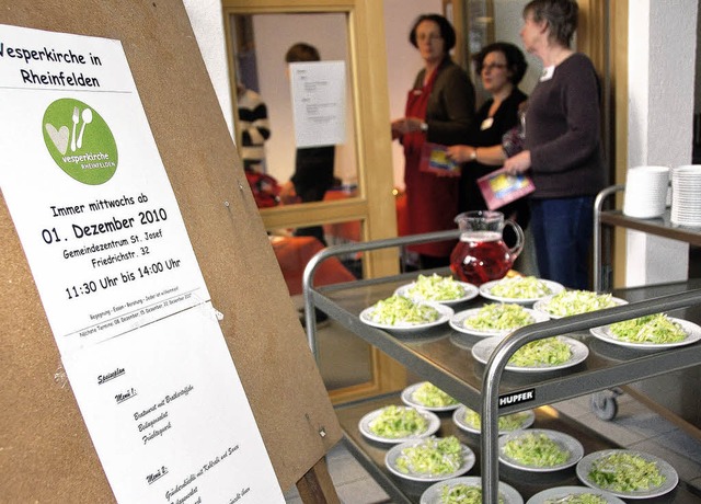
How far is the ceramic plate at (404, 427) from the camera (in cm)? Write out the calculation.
Endpoints: (360, 433), (436, 415)
Physical span ≈ 20.7 cm
Span in the image = √((436 - 360)² + (433 - 415)²) = 78 px
Focal length ≈ 730 px
Depth = focal length · physical span / span in the image = 730 · 20.7 / 78 = 193.7 cm
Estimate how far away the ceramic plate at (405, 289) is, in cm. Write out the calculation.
Endpoints: (394, 292), (479, 292)
Physical span ≈ 19.9 cm
Span in the image = 479 - 394 = 85 px
Depth = focal length · physical span / span in the image = 730 · 19.9 / 85 = 170.9 cm
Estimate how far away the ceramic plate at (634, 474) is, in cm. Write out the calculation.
Endpoints: (577, 464), (677, 485)
Physical span ≈ 22.7 cm
Span in the image = √((677 - 577)² + (485 - 464)²) = 102 px
Depth = focal length · physical span / span in the image = 730 · 22.7 / 102 = 162.5 cm
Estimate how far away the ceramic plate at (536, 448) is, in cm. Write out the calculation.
Endpoints: (498, 450), (584, 450)
Physical span ≈ 20.5 cm
Span in the image = 584 - 498 = 86 px
Depth = focal length · physical span / span in the image = 730 · 20.5 / 86 = 174.0 cm
